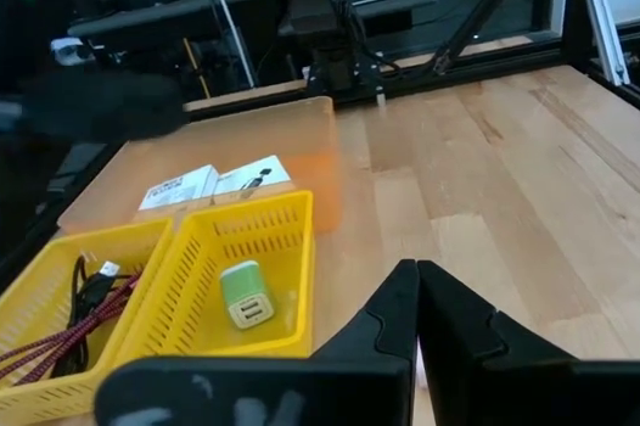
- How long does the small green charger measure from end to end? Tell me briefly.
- Best guess, 4.7cm.
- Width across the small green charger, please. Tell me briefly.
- roughly 3.0cm
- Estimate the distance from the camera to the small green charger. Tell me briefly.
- 28.4cm from the camera.
